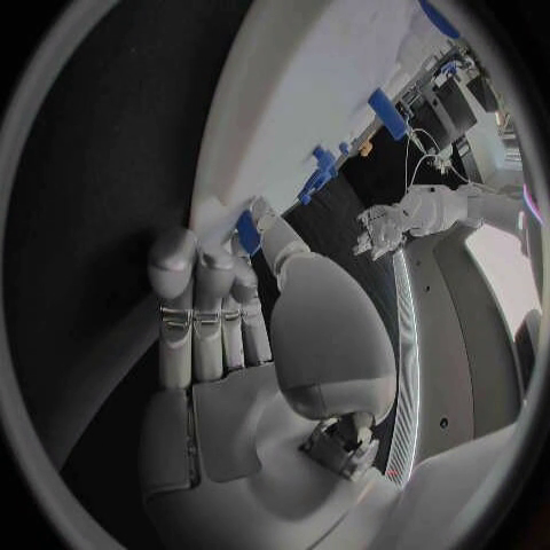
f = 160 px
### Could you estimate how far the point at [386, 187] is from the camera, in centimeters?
That's 207.2 cm.

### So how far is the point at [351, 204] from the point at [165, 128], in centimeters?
Somewhere around 245.0 cm.

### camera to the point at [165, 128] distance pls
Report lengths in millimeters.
It's 32 mm away.

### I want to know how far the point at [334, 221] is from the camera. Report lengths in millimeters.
Depth: 1448 mm.

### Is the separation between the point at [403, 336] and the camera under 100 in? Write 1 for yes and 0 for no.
1

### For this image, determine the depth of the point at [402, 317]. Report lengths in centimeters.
About 162.6 cm from the camera.

